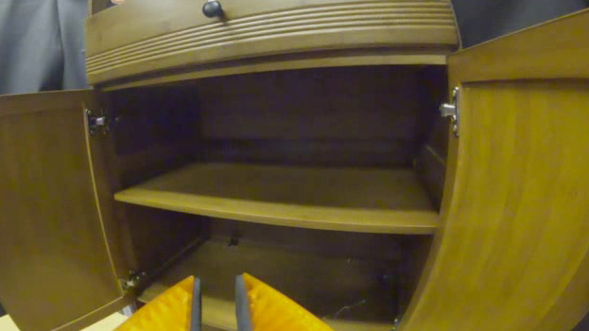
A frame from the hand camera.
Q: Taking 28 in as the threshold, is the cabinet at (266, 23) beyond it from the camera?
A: No
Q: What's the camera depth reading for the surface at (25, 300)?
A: 10.9 in or so.
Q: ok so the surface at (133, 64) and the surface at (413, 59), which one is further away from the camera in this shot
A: the surface at (133, 64)
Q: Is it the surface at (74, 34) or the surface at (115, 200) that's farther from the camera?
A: Probably the surface at (74, 34).
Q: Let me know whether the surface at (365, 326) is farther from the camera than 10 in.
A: Yes
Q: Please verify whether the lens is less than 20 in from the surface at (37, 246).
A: Yes
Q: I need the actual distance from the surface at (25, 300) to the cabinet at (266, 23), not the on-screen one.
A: I get 21.7 in.
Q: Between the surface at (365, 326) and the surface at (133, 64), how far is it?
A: Straight line: 23.8 in.
